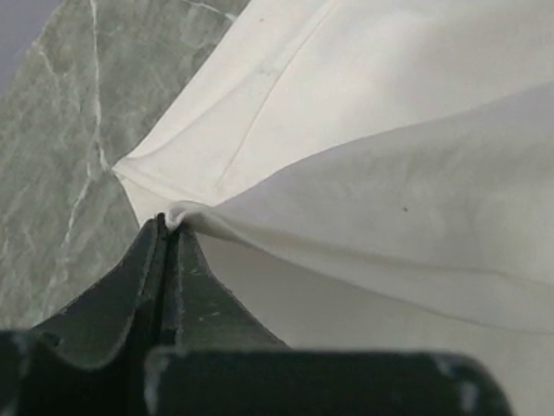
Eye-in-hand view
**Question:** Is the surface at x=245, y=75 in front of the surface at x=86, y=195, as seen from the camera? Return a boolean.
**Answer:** true

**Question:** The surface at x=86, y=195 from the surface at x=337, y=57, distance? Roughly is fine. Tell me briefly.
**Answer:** The distance of the surface at x=86, y=195 from the surface at x=337, y=57 is about 0.21 meters.

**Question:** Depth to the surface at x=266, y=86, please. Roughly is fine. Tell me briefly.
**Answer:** The distance between the lens and the surface at x=266, y=86 is 0.36 meters.

